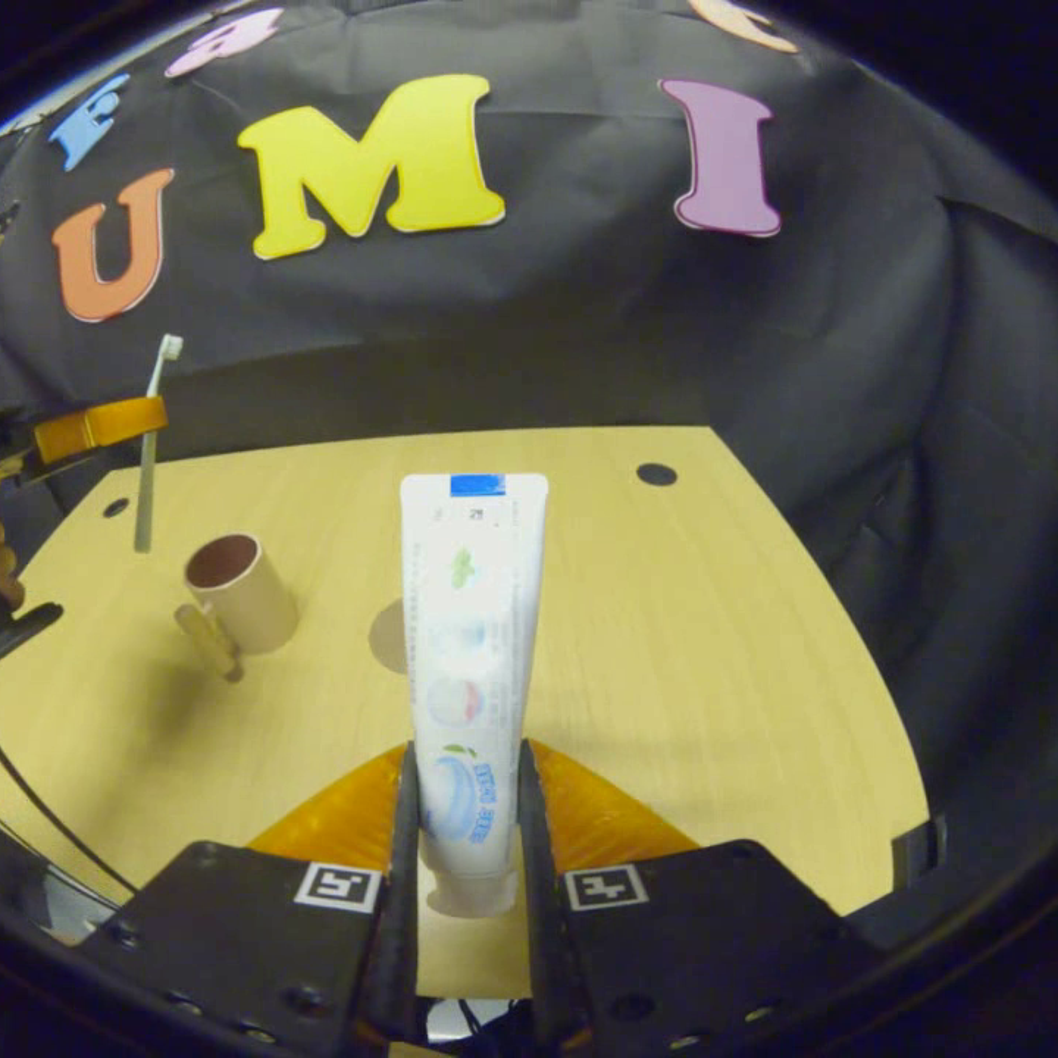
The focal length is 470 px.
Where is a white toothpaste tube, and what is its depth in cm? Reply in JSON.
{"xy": [472, 588], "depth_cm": 10.1}
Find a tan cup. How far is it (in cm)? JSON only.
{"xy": [243, 592], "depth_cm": 34.1}
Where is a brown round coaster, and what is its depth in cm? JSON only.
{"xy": [387, 637], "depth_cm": 39.9}
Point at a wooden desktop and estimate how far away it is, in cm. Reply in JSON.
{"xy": [710, 661], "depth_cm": 34.7}
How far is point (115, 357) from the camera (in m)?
0.606
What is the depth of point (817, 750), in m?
0.259
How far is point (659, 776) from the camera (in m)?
0.273
